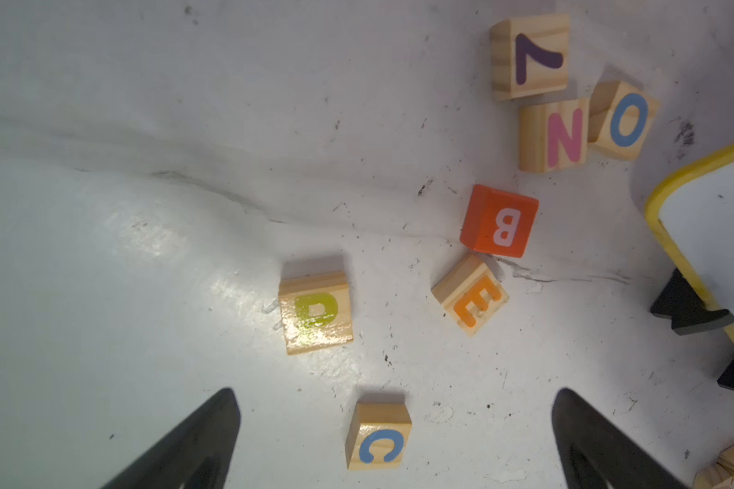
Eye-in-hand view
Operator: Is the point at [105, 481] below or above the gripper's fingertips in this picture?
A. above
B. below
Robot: B
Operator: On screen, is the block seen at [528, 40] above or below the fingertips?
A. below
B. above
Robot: B
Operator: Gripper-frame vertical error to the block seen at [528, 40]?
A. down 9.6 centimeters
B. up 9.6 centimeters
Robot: B
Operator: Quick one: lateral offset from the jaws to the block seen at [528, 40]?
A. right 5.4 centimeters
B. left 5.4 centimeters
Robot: A
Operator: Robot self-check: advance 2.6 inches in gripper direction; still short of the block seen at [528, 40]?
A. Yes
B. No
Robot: A
